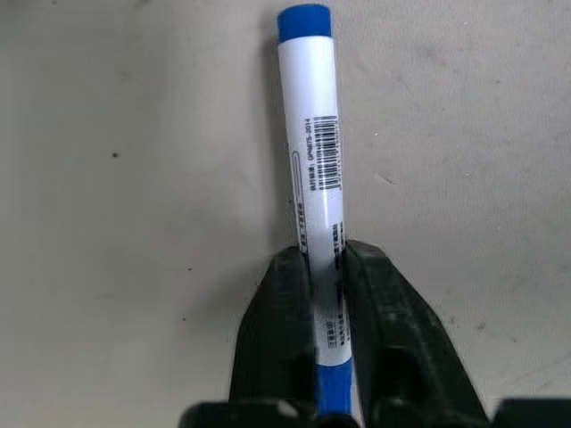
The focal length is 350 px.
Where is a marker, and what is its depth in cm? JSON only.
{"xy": [304, 24], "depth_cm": 8.0}
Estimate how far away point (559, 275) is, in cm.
10.6
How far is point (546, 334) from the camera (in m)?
0.11
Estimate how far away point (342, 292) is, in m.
0.10
